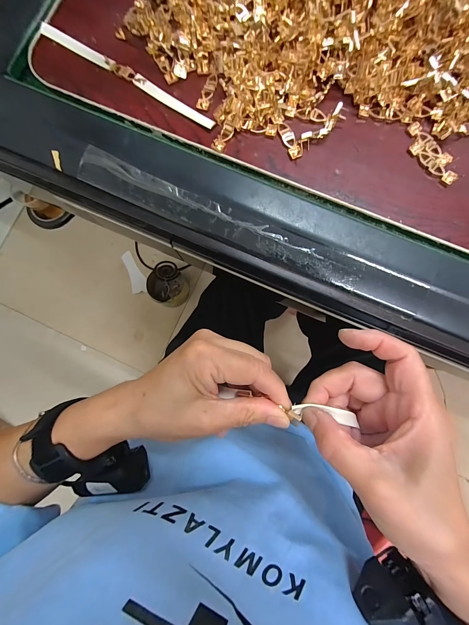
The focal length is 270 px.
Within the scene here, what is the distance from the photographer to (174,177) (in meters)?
0.258

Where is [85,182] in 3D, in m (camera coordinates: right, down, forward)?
(-0.149, -0.131, 0.267)

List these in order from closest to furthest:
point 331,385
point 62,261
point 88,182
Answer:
1. point 331,385
2. point 88,182
3. point 62,261

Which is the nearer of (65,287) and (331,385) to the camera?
(331,385)

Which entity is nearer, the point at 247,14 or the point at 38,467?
the point at 38,467

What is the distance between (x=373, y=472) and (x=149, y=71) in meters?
0.395

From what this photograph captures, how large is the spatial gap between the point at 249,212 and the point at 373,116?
0.501 ft

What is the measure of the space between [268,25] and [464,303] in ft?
1.056

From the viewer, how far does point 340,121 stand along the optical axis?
25.8 cm

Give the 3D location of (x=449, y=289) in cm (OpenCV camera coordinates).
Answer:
(19.4, -2.1, 24.0)

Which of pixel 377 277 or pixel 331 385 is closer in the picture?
pixel 331 385

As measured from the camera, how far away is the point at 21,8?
0.980ft

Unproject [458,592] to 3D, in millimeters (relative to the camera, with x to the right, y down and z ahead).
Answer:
(128, 160, 152)

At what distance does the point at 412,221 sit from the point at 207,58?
25.8cm

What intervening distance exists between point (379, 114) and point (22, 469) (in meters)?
0.443

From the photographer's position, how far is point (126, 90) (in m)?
0.270

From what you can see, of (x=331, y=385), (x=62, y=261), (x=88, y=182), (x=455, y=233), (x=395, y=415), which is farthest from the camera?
(x=62, y=261)

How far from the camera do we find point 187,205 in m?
0.258

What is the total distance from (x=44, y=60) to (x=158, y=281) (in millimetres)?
702

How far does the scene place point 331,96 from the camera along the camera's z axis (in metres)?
0.258

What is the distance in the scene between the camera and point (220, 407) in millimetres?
184

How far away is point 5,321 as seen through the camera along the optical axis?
107.1 centimetres

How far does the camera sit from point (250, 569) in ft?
0.595
